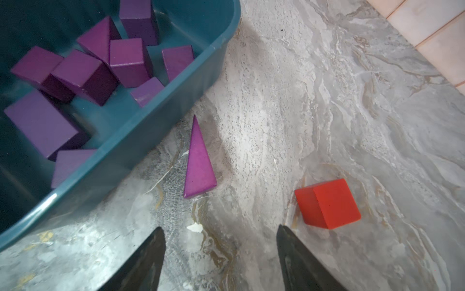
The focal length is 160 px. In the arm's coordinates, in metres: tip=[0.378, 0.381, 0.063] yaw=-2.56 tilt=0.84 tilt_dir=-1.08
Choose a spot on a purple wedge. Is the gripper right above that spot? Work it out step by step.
Purple wedge: at (199, 164)
Where the gripper would land: (218, 228)
Gap right in the image ≈ -0.018 m
Gap up in the image ≈ 0.044 m
Image right, in the arm's axes = (cos(yaw), sin(yaw)) = (cos(-2.56), sin(-2.56)) = (-0.836, -0.549)
Image up, in the arm's axes = (-sin(yaw), cos(yaw)) = (0.549, -0.836)
Move = gap right · image right + gap up · image up = -0.018 · (-0.836, -0.549) + 0.044 · (0.549, -0.836) = (0.039, -0.027) m
Goal = tip + move = (0.378, 0.381) + (0.039, -0.027) = (0.417, 0.354) m
Length of the move = √(0.039² + (-0.027)²) = 0.047 m
Lined up (within 0.02 m)? 0.047 ≥ 0.02, so no
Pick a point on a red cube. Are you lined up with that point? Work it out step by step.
Red cube: at (327, 203)
Where the gripper would land: (218, 228)
Gap right in the image ≈ 0.081 m
Gap up in the image ≈ 0.019 m
Image right, in the arm's axes = (cos(yaw), sin(yaw)) = (cos(-2.56), sin(-2.56)) = (-0.836, -0.549)
Image up, in the arm's axes = (-sin(yaw), cos(yaw)) = (0.549, -0.836)
Move = gap right · image right + gap up · image up = 0.081 · (-0.836, -0.549) + 0.019 · (0.549, -0.836) = (-0.057, -0.060) m
Goal = tip + move = (0.378, 0.381) + (-0.057, -0.060) = (0.321, 0.321) m
Length of the move = √((-0.057)² + (-0.060)²) = 0.083 m
Lined up (within 0.02 m)? 0.083 ≥ 0.02, so no
